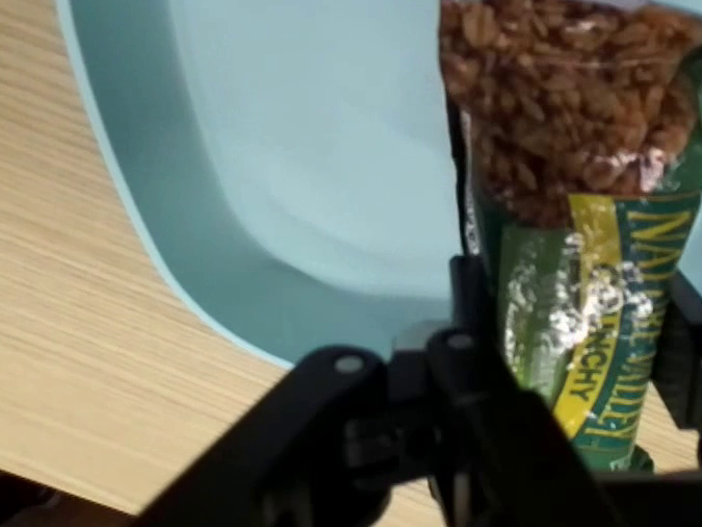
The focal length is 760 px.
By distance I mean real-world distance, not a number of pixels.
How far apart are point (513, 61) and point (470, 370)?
49 mm

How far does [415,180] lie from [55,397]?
201 millimetres

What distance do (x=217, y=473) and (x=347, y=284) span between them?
17.1 cm

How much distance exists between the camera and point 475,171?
13.1 centimetres

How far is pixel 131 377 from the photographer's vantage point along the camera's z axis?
32.8 cm

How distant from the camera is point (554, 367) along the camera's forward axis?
0.13 meters

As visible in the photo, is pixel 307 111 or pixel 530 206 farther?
pixel 307 111

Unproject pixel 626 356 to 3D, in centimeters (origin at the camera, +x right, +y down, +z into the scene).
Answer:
(4.9, 1.6, 13.2)

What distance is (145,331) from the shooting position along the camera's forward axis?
0.31 meters

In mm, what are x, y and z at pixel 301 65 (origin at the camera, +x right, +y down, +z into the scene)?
(-14, -57, 219)

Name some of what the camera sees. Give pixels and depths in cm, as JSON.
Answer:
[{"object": "granola packet", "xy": [582, 208], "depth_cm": 12.2}]

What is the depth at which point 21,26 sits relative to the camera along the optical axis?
230 millimetres

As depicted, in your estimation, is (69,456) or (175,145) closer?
(175,145)

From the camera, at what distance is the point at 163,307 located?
0.30m

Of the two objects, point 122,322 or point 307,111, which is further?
point 122,322

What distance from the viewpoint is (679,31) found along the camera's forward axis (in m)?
0.11

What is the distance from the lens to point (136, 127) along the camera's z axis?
0.22 m

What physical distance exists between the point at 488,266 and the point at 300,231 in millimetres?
130
